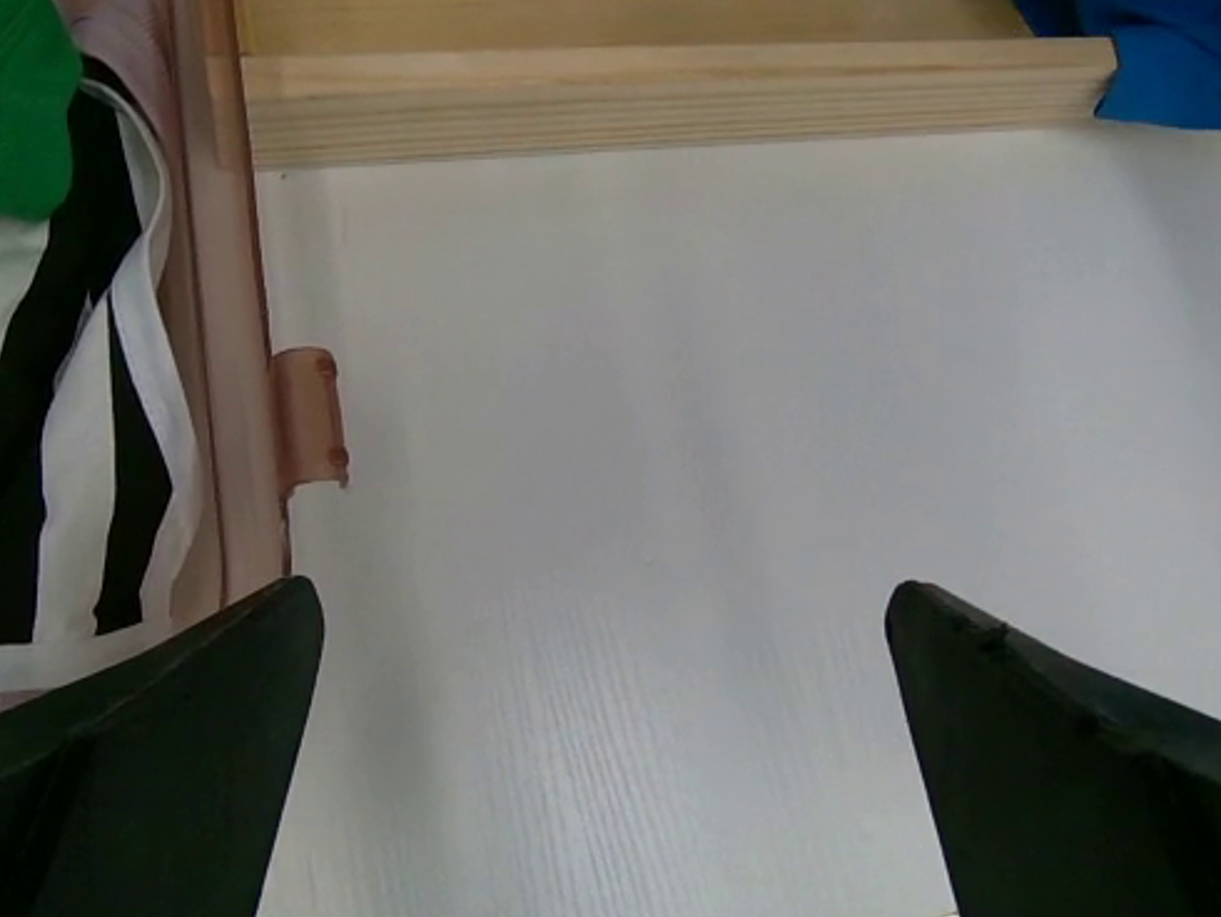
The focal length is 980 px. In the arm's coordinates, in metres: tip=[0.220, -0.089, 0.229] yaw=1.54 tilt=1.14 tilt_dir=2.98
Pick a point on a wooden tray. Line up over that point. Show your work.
Wooden tray: pixel (439, 13)
Where the gripper would land: (457, 675)
Error right in the picture ≈ -0.022 m
Error up in the picture ≈ 0.273 m
Picture right, in the arm's axes = (cos(yaw), sin(yaw)) = (cos(1.54), sin(1.54)) = (0.031, 1.000)
Picture up, in the arm's axes = (-sin(yaw), cos(yaw)) = (-1.000, 0.031)
Move = error right · picture right + error up · picture up = -0.022 · (0.031, 1.000) + 0.273 · (-1.000, 0.031) = (-0.274, -0.014) m
New position = tip + move = (0.220, -0.089) + (-0.274, -0.014) = (-0.054, -0.103) m
Distance to move = √((-0.274)² + (-0.014)²) = 0.274 m
Lined up already (within 0.02 m)? 0.274 ≥ 0.02, so no
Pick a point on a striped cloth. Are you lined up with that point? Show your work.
Striped cloth: pixel (8, 437)
Where the gripper would land: (457, 675)
Error right in the picture ≈ -0.134 m
Error up in the picture ≈ 0.057 m
Picture right, in the arm's axes = (cos(yaw), sin(yaw)) = (cos(1.54), sin(1.54)) = (0.031, 1.000)
Picture up, in the arm's axes = (-sin(yaw), cos(yaw)) = (-1.000, 0.031)
Move = error right · picture right + error up · picture up = -0.134 · (0.031, 1.000) + 0.057 · (-1.000, 0.031) = (-0.061, -0.132) m
New position = tip + move = (0.220, -0.089) + (-0.061, -0.132) = (0.159, -0.221) m
Distance to move = √((-0.061)² + (-0.132)²) = 0.145 m
Lined up (within 0.02 m)? 0.145 ≥ 0.02, so no
